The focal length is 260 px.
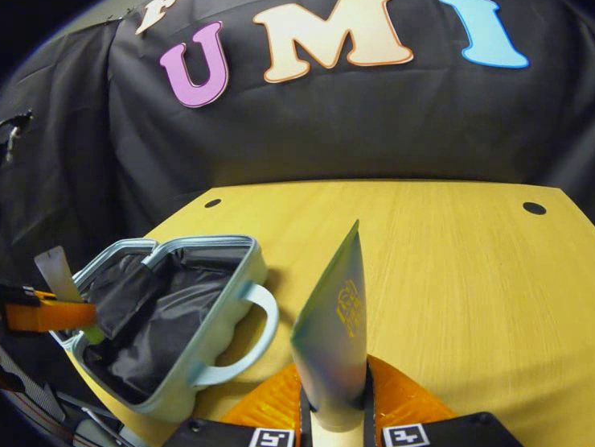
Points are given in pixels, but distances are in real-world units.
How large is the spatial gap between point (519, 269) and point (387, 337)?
0.25 m

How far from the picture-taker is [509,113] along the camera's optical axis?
1.373ft

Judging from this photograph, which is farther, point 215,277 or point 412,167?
point 412,167

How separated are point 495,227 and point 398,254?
22.2 cm

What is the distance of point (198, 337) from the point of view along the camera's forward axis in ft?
0.81

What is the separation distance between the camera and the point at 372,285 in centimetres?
35.2

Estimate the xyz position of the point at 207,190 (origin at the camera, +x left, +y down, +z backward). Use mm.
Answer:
(344, -146, -938)

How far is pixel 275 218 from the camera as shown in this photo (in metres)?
0.61

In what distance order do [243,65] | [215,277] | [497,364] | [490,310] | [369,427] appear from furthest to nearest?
1. [243,65]
2. [215,277]
3. [490,310]
4. [497,364]
5. [369,427]

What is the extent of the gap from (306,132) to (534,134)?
62.7 cm

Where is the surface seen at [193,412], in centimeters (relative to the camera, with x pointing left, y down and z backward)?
(14.3, 25.3, -21.4)

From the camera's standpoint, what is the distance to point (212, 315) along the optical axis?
27.7cm

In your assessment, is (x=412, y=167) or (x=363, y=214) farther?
(x=412, y=167)

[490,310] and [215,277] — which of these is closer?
[490,310]

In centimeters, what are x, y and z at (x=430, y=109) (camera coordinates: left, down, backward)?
(-30.7, -32.5, -51.0)

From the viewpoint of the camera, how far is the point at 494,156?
0.50m

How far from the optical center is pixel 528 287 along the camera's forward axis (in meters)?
0.25

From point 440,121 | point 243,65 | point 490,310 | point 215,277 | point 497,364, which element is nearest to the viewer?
point 497,364

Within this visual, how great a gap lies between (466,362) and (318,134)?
2.152 ft

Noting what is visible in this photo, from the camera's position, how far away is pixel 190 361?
228 millimetres

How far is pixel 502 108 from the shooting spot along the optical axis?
1.379ft

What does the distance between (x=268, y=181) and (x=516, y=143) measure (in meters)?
0.74

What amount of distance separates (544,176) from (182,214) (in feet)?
3.69
